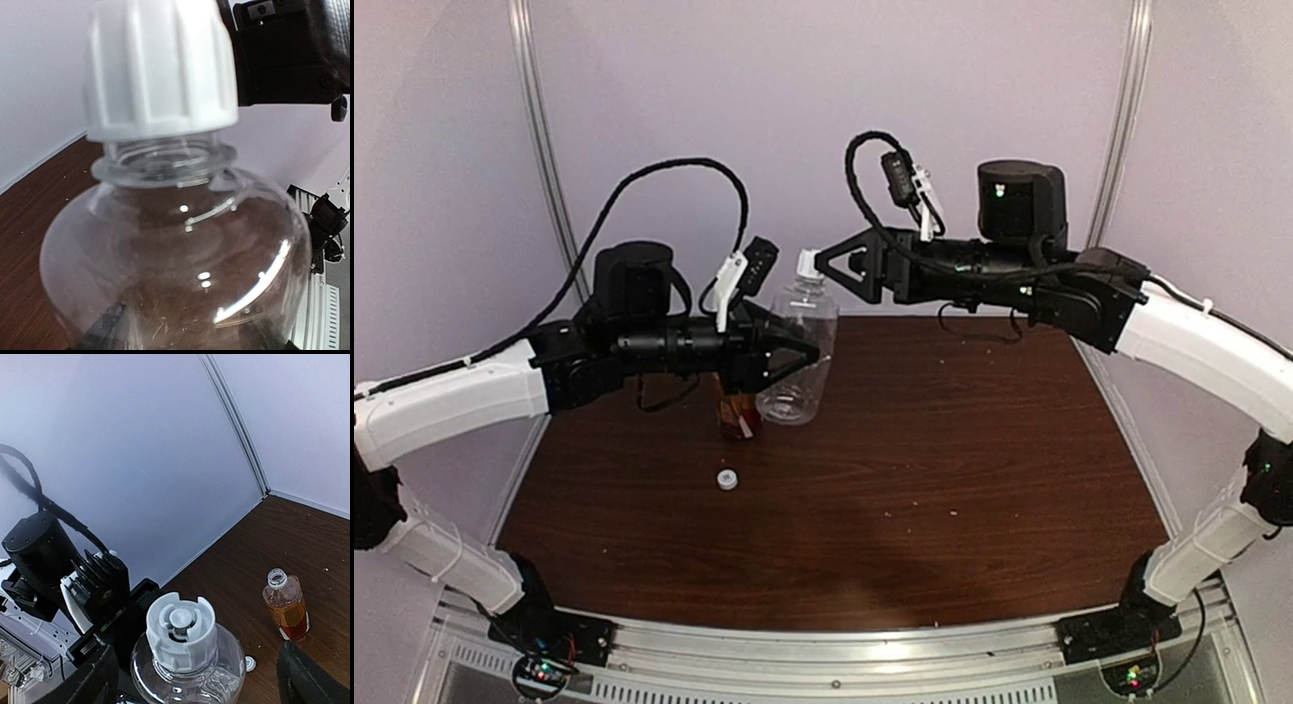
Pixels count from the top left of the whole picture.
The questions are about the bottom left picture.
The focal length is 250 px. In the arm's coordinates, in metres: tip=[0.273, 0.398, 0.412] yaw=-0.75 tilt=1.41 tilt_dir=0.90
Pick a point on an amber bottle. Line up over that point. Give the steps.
Amber bottle: pixel (286, 609)
Where the gripper would land: (204, 665)
Offset right in the image ≈ 0.035 m
Offset up in the image ≈ 0.187 m
Image right, in the arm's axes = (cos(yaw), sin(yaw)) = (cos(-0.75), sin(-0.75)) = (0.732, -0.682)
Image up, in the arm's axes = (-sin(yaw), cos(yaw)) = (0.682, 0.732)
Move = offset right · image right + offset up · image up = 0.035 · (0.732, -0.682) + 0.187 · (0.682, 0.732) = (0.153, 0.113) m
New position = tip + move = (0.273, 0.398) + (0.153, 0.113) = (0.426, 0.511) m
Length of the move = √(0.153² + 0.113²) = 0.190 m
Lined up before the move (within 0.02 m)? 0.190 ≥ 0.02, so no
